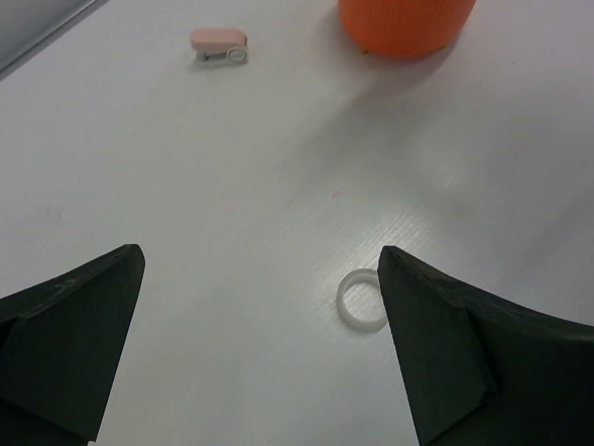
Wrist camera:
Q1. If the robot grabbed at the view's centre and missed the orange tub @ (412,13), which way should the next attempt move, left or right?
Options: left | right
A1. right

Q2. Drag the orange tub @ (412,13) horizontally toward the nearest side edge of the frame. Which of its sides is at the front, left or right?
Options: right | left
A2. right

